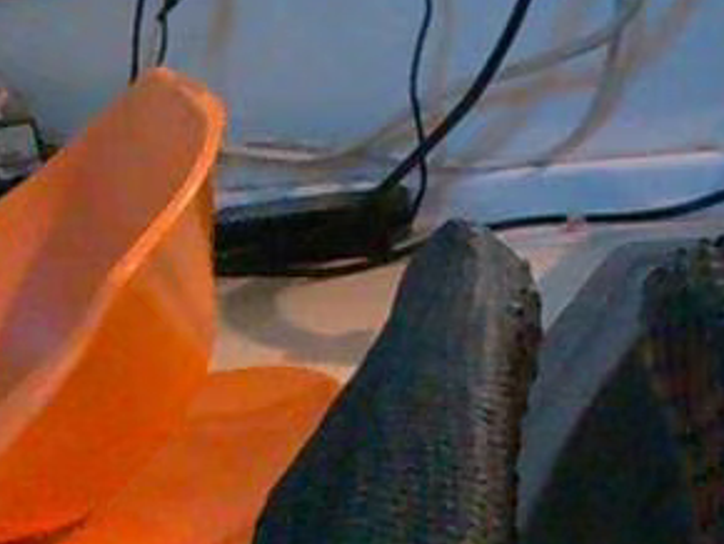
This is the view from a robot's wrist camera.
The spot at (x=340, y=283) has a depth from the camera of 57 centimeters.
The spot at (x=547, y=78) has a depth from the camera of 59 centimeters.
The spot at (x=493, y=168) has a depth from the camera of 62 centimeters.
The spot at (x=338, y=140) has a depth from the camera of 66 centimeters.
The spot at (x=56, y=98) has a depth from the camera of 77 centimeters.
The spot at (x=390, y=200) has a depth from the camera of 61 centimeters.
